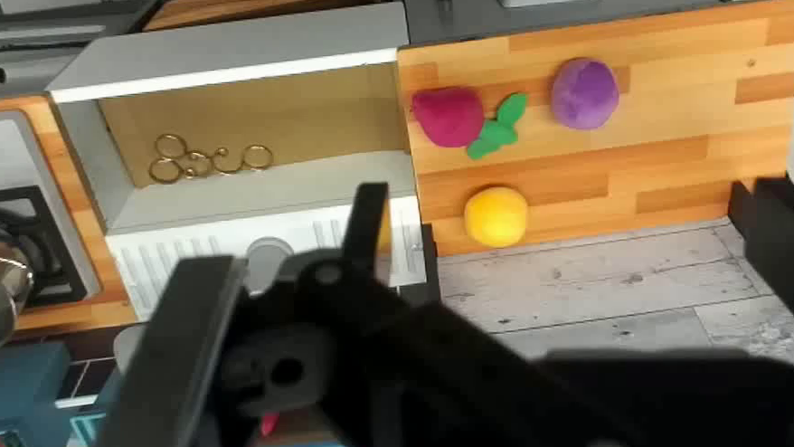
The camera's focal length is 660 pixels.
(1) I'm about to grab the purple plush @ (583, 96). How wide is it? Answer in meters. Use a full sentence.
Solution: The purple plush @ (583, 96) has a width of 0.063 m.
